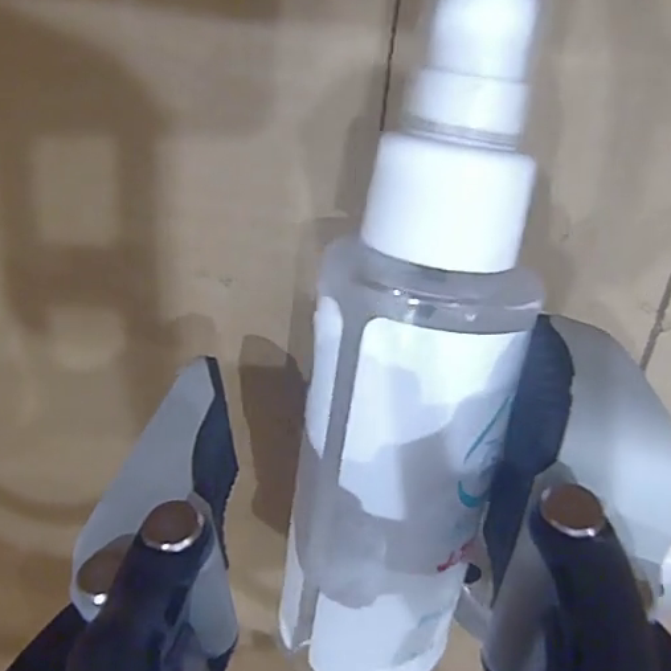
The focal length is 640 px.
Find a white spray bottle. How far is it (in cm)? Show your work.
Position in the image: (425, 306)
Edges: (317, 299), (522, 356)
Size in pixels = √((522 - 317)² + (356 - 299)²) = 213 px
Real size ≈ 3.5 cm
Depth = focal length · real size / size in pixels = 640 · 3.5 / 213 = 10.5 cm
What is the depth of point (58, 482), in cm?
16.6
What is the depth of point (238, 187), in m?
0.128
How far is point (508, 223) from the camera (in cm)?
9.9
